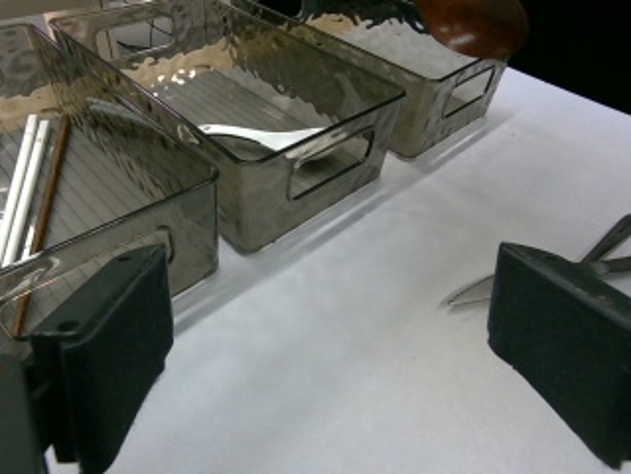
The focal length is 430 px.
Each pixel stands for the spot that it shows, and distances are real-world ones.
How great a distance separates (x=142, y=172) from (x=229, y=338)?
14.2 centimetres

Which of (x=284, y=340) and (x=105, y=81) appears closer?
(x=284, y=340)

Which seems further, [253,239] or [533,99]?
[533,99]

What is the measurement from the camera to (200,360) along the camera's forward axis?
230mm

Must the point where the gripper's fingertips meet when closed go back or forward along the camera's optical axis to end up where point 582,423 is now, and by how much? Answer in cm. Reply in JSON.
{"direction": "back", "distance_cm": 3.9}

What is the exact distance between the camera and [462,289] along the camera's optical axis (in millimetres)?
290

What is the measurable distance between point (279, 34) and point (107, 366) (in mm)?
378

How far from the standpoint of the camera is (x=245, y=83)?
17.59 inches

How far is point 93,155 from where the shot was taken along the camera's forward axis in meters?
0.339

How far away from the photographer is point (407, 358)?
0.815ft

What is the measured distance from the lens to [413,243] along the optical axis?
315 millimetres

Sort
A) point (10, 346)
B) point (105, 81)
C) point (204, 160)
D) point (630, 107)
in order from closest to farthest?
point (10, 346) < point (204, 160) < point (105, 81) < point (630, 107)

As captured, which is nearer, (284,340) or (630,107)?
(284,340)

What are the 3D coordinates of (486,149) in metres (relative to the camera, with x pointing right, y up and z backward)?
(0.165, 0.085, -0.421)

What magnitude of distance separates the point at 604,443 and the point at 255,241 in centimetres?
22.8

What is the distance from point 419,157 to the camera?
0.396 m

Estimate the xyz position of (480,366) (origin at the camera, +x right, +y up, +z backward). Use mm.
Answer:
(95, -75, -250)

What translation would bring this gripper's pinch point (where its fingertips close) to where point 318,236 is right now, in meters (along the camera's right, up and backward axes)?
(-0.003, 0.008, -0.195)

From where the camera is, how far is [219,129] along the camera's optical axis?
38.0 centimetres

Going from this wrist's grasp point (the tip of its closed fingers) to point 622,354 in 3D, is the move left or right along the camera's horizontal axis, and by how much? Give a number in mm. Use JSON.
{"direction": "right", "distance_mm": 42}

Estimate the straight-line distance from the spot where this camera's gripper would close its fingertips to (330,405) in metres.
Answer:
0.135

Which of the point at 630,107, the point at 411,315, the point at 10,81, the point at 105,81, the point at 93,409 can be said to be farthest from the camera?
the point at 630,107

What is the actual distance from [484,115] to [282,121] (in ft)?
0.714

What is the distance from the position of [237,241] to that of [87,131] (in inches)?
7.05

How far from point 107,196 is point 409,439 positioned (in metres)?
0.257

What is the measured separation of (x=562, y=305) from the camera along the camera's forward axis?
0.077m

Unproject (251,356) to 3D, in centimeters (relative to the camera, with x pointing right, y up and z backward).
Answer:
(-3.6, -6.6, -23.6)
